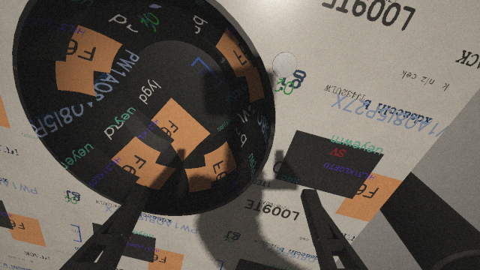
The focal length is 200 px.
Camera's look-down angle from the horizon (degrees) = 63
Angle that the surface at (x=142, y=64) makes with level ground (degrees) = 0
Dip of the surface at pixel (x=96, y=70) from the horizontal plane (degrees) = 48
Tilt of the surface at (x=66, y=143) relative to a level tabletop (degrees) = 82
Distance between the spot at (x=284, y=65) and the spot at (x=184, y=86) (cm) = 10
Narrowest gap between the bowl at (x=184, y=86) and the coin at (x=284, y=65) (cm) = 3
